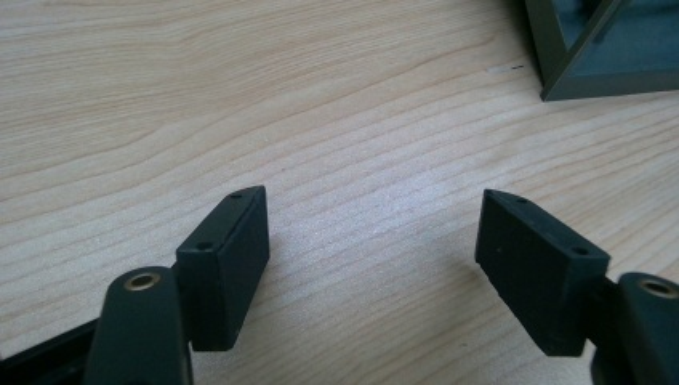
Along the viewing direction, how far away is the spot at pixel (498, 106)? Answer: About 5.7 inches
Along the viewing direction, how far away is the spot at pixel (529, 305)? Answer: About 2.9 inches
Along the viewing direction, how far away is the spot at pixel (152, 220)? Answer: About 4.4 inches
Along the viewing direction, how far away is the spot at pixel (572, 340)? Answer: About 2.7 inches
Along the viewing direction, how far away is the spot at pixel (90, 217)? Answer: About 4.4 inches
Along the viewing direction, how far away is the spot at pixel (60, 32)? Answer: About 6.0 inches
